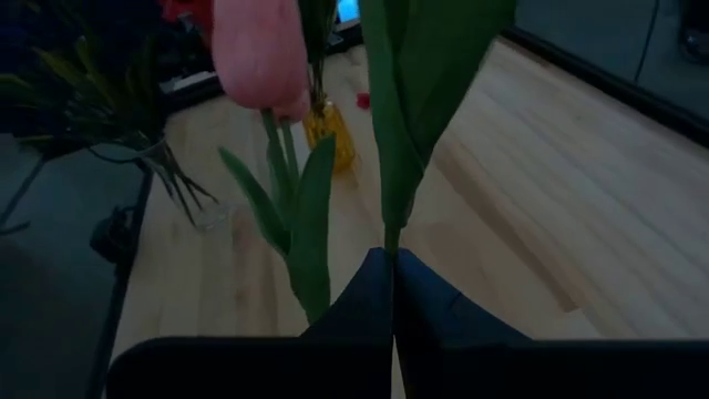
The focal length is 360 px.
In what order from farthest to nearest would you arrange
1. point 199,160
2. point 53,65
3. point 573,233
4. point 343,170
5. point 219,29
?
1. point 199,160
2. point 343,170
3. point 573,233
4. point 53,65
5. point 219,29

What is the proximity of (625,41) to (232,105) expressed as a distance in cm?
240.1

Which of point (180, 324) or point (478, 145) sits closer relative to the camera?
point (180, 324)

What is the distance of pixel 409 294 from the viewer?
0.255 feet

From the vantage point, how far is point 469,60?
8.4 cm

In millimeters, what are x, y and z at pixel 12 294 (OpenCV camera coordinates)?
(-1693, 454, 1751)

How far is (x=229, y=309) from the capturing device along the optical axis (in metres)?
0.411

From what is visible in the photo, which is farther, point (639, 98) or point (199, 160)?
point (199, 160)

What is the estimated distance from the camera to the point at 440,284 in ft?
0.262

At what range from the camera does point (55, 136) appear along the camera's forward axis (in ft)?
1.074

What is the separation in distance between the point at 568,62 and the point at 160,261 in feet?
2.262

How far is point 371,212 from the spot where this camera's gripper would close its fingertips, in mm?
356

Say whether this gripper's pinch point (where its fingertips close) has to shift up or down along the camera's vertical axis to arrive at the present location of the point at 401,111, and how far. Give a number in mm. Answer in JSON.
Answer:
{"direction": "up", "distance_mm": 41}

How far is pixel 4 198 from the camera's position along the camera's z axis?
2.409m

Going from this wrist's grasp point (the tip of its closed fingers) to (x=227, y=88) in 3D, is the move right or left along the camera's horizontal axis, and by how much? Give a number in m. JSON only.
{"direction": "left", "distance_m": 0.056}

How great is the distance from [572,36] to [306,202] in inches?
108.77

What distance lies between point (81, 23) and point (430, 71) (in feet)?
1.157

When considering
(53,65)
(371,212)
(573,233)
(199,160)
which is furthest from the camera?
(199,160)

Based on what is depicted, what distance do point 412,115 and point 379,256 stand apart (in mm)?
38

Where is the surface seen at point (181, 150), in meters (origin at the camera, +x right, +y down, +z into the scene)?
(-0.339, -0.099, 0.690)

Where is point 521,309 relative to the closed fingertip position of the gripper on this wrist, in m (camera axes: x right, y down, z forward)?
(0.144, 0.083, 0.228)

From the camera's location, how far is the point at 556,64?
0.598 m

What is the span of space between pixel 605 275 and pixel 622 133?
0.225 m

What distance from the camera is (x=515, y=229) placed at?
1.304 feet

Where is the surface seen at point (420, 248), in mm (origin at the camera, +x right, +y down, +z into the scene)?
(72, 53, 410)

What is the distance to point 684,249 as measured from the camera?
34.0cm

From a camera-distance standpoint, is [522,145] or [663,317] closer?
[663,317]
